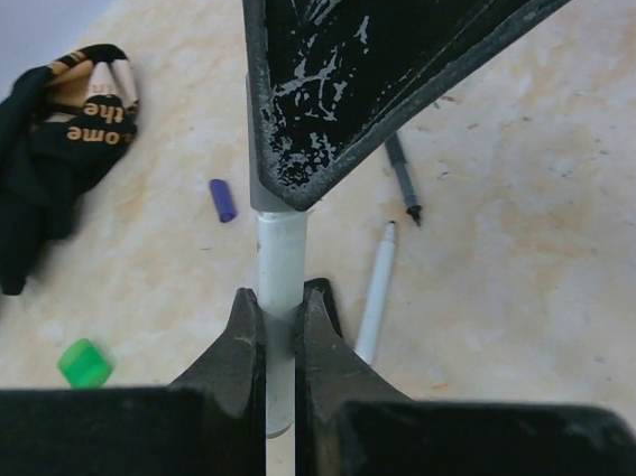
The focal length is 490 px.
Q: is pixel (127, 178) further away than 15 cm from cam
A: yes
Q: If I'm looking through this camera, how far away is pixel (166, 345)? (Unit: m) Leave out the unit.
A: 0.298
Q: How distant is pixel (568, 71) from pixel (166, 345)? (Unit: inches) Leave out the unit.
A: 11.2
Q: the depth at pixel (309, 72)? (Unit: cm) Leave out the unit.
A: 8.2
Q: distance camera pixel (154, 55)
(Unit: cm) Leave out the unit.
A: 43.7
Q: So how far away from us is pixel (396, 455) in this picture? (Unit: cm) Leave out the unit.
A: 3.1
